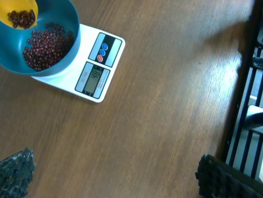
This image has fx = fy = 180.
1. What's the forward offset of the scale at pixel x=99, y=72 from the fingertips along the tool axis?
That'd be 29.4 centimetres.
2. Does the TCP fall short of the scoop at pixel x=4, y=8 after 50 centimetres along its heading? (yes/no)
no
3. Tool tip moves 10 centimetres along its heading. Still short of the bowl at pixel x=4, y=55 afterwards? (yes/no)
yes
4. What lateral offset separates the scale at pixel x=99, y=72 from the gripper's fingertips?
4.1 centimetres left, approximately.
